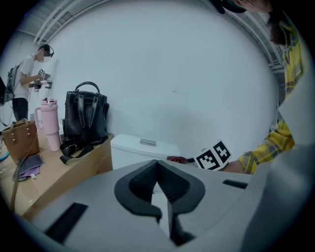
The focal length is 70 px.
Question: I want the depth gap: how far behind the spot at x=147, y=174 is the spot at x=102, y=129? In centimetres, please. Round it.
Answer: 33 cm

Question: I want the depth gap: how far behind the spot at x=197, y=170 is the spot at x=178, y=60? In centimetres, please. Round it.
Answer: 35 cm

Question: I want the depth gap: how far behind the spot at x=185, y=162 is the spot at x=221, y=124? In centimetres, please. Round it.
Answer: 23 cm

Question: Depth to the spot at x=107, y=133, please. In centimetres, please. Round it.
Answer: 53 cm

